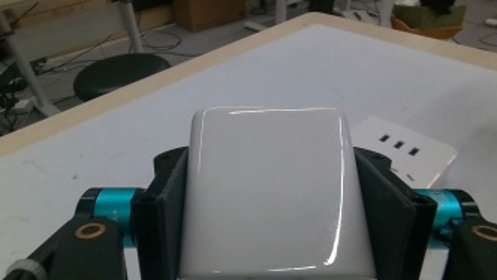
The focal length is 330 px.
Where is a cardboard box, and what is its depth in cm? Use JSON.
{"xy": [207, 8], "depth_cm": 246.4}
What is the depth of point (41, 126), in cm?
39.8
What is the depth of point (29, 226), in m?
0.279
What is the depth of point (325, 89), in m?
0.433
